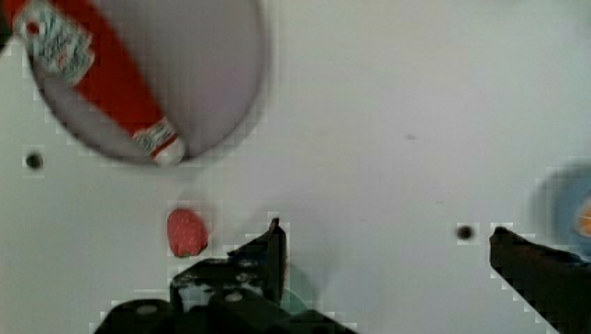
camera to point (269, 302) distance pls ~0.100 m
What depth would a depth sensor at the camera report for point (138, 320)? ~0.091 m
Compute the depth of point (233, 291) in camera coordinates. ~0.103 m
